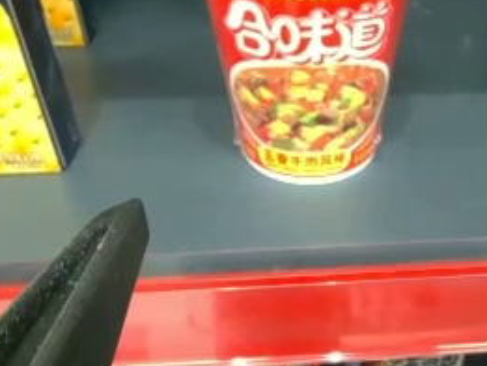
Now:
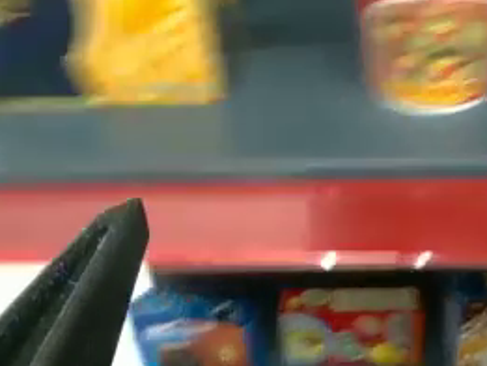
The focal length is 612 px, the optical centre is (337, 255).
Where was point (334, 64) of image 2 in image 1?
[202, 122]
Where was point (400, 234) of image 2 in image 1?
[277, 329]
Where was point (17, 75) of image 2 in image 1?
out of view
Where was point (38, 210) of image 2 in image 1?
out of view
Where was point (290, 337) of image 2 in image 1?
out of view
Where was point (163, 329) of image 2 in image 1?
out of view
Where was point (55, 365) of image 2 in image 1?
on the gripper
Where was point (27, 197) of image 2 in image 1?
out of view
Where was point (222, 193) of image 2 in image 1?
hidden
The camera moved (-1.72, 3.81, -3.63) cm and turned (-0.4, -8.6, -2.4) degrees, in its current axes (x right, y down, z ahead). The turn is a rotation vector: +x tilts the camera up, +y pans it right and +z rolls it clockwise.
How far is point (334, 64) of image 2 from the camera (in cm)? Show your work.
Same point in image 1: (202, 122)
Lens distortion: small
With the camera's turn undone = (202, 122) rotated by (0.4, 8.6, 2.4) degrees = (301, 117)
Disparity in y = 117 - 64 = 53 px
Pixels from centre = 117 - 255 = -138 px
Depth = (focal length * move down - pixels from centre * move ahead) / disparity = (612 * 3.81 - (-138) * (-3.63)) / 53 = (2331.72 - 500.94) / 53 = 1830.78 / 53 = 34.5 cm
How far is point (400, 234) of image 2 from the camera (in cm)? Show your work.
Same point in image 1: (277, 329)
Lens distortion: small
With the camera's turn undone = (277, 329) rotated by (0.4, 8.6, 2.4) degrees = (366, 324)
Disparity in y = 324 - 234 = 90 px
Pixels from centre = 324 - 255 = 69 px
Depth = (focal length * move down - pixels from centre * move ahead) / disparity = (612 * 3.81 - 69 * (-3.63)) / 90 = (2331.72 - (-250.47)) / 90 = 2582.19 / 90 = 28.7 cm
